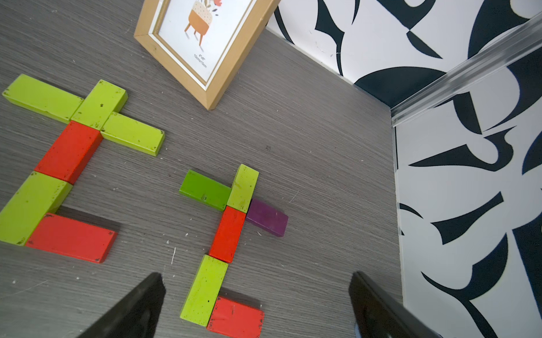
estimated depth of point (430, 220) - 0.40 m.
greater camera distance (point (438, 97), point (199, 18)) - Point (438, 97).
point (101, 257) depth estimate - 0.18 m.
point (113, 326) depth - 0.06 m.
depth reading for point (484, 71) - 0.41 m.
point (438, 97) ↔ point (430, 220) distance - 0.27 m.
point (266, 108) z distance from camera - 0.34 m.
